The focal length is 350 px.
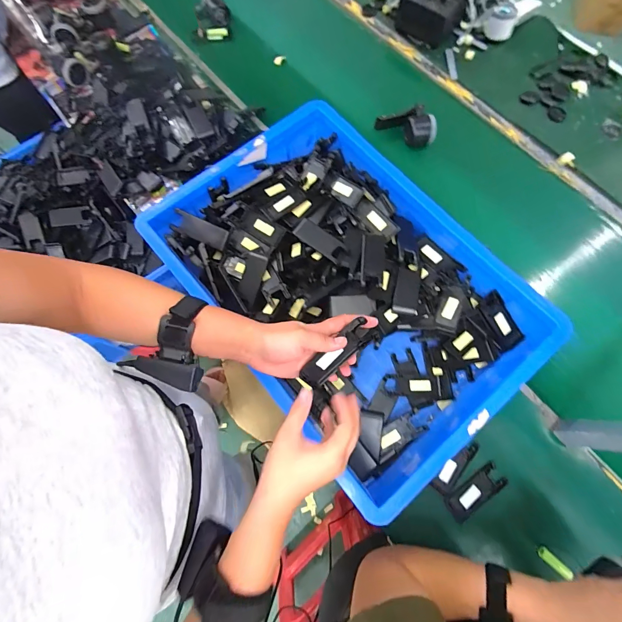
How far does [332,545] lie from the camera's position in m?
1.00

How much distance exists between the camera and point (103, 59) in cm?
88.1

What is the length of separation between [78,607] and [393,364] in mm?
529

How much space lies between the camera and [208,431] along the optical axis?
44.8 centimetres

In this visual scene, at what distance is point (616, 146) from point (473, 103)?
33.3cm

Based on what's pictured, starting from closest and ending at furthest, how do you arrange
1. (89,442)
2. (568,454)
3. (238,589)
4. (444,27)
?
(89,442), (238,589), (568,454), (444,27)

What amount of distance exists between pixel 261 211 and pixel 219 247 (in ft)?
0.32

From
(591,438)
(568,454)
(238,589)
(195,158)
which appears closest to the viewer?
(238,589)

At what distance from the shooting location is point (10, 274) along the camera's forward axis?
0.985ft

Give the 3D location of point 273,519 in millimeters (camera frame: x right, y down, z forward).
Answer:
(-36, 199, 330)

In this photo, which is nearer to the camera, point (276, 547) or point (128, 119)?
point (276, 547)

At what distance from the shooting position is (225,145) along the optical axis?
29.39 inches

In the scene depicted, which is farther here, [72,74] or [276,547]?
[72,74]

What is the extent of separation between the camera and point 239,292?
0.60 m

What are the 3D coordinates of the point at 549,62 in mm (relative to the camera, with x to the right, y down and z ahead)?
(582, -606, 846)

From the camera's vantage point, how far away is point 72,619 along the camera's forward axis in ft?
0.59

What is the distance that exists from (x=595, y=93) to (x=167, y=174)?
39.98 inches

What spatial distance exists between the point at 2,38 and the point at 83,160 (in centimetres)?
45.6

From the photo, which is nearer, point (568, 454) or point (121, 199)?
point (568, 454)

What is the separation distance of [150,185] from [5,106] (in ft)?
2.00

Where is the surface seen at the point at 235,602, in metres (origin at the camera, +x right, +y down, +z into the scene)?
(-0.066, 0.254, 0.301)

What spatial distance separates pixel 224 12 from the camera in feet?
3.04

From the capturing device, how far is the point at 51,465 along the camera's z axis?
0.21m
